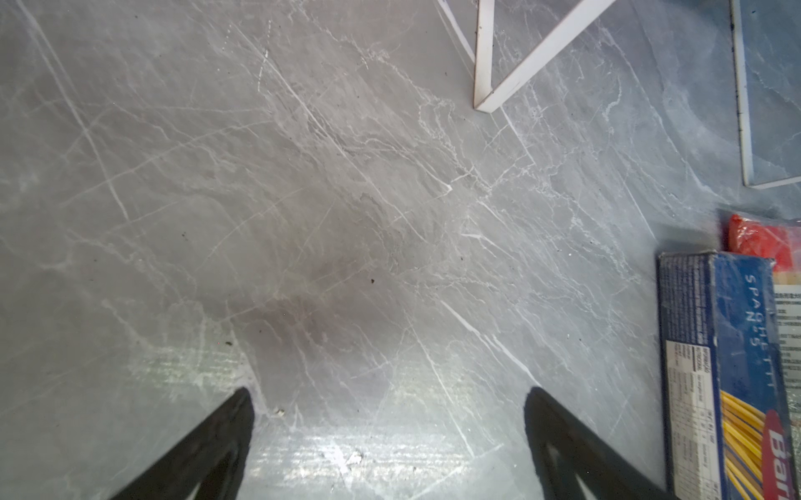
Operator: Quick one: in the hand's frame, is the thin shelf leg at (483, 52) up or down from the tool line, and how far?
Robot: 11.2 centimeters up
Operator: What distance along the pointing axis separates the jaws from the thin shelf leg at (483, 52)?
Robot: 16.6 centimeters
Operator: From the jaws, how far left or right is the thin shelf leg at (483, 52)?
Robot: 6.7 centimeters right
